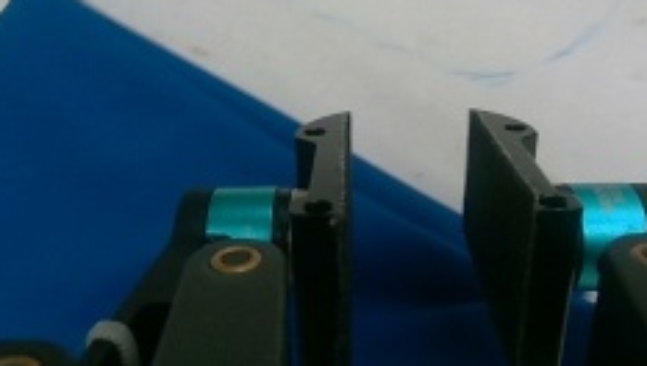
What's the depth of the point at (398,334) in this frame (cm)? Approximately 13 cm.
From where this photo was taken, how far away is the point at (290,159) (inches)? Its depth is about 6 in.
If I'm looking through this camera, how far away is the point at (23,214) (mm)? Roughly 144 mm.
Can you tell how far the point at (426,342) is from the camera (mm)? Its depth is about 125 mm.
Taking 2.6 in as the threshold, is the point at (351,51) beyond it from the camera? Yep
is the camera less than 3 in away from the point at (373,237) Nope
